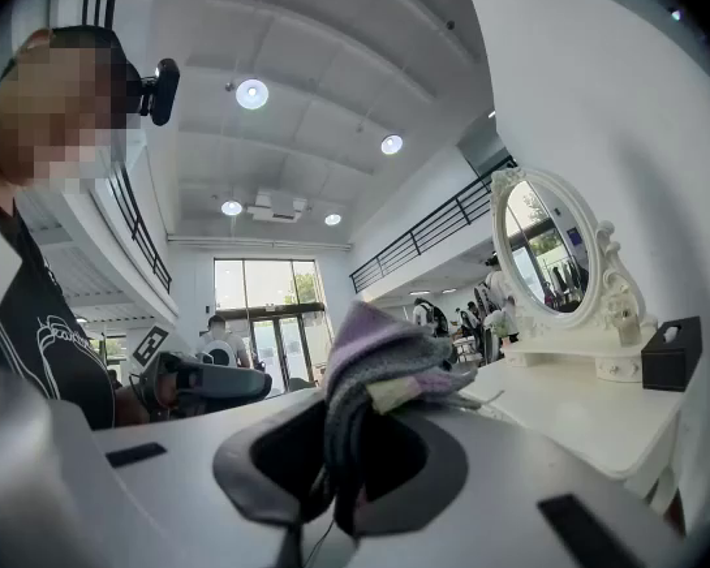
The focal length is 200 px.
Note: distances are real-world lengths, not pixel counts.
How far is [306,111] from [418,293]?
18.770 feet

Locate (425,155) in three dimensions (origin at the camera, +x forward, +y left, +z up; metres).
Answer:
(4.559, -1.862, 3.364)

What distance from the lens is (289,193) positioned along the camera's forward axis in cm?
498.2

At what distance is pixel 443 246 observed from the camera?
454.7 cm

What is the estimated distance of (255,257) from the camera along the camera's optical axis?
567.2 centimetres

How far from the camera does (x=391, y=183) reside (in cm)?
532.7

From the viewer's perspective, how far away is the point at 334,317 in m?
6.377

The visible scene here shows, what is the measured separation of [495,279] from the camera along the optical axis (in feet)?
6.085

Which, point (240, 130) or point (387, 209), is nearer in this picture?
point (240, 130)

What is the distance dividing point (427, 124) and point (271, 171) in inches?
153.72

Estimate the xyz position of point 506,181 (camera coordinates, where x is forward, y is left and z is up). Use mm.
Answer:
(688, -652, 444)

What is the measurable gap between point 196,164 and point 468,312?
21.560ft

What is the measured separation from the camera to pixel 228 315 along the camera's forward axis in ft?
15.646

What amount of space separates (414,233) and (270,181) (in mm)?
4019

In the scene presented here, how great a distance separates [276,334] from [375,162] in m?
5.517

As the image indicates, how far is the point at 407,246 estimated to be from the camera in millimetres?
5430

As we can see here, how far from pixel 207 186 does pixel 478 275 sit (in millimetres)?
7873

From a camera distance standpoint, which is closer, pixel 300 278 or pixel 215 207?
pixel 215 207

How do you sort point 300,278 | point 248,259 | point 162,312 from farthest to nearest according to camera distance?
1. point 300,278
2. point 248,259
3. point 162,312

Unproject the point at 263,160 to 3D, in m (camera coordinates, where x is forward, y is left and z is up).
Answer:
(3.897, 2.069, 2.882)

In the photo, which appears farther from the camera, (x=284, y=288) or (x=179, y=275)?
(x=284, y=288)

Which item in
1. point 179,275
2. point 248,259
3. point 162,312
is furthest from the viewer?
point 248,259

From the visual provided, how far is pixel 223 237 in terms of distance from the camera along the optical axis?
4.845 metres
